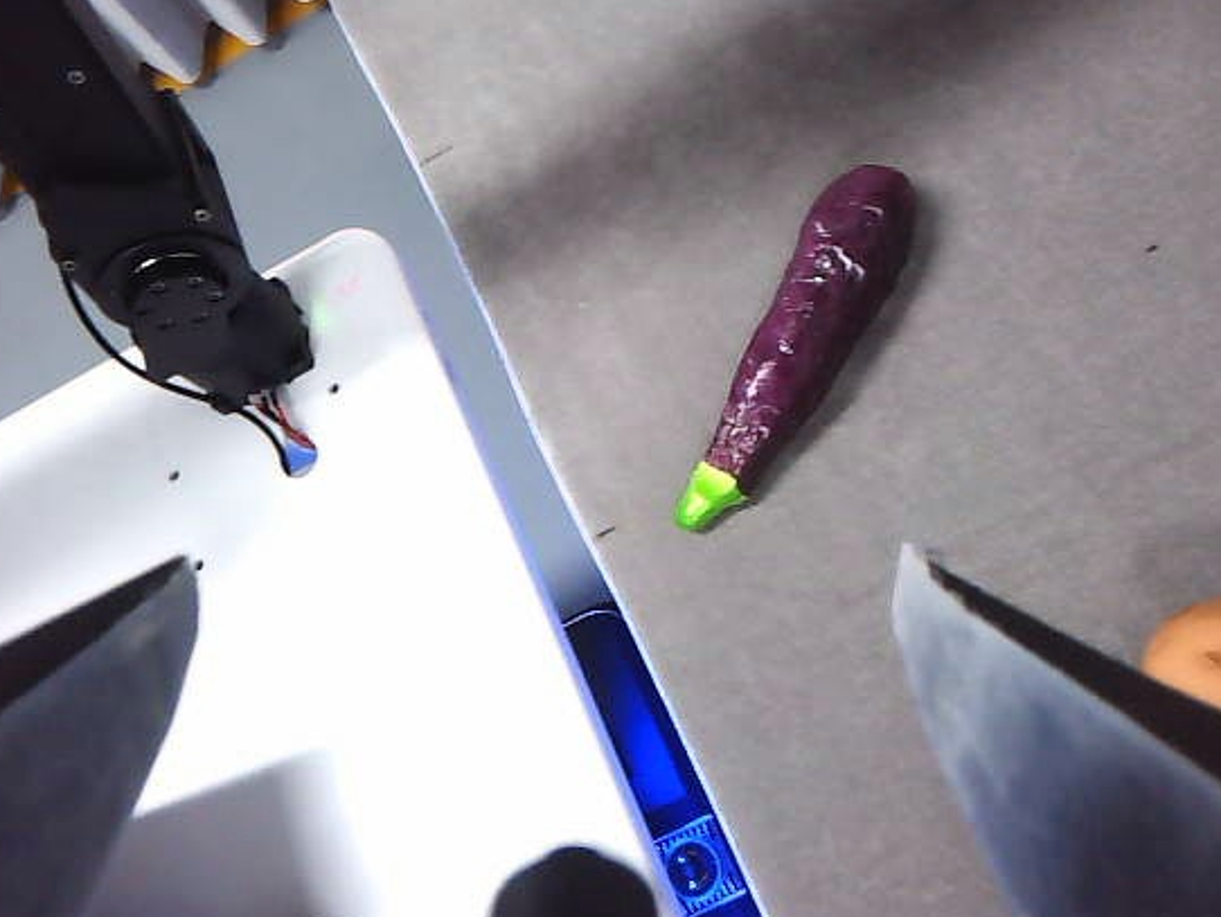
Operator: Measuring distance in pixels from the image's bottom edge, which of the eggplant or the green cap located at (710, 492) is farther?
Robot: the eggplant
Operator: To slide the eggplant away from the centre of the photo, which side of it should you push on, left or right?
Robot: left
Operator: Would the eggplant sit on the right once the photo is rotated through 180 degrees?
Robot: no
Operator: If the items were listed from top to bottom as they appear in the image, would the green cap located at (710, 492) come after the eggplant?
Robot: yes
